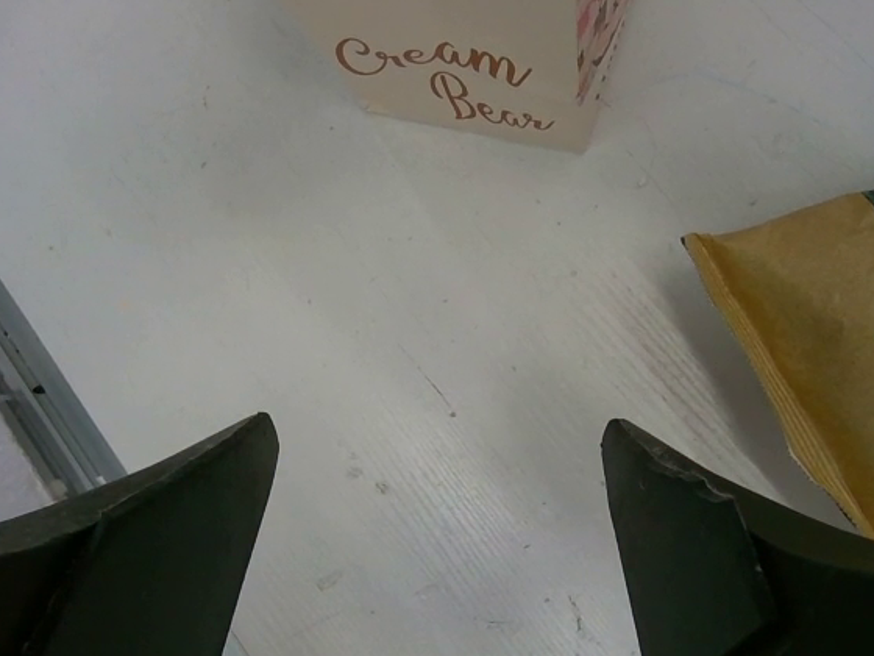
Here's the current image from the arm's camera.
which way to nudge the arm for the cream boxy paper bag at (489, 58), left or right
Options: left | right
right
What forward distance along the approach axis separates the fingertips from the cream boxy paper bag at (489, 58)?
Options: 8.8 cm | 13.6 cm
13.6 cm
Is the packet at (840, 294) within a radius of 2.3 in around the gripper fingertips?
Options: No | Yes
No
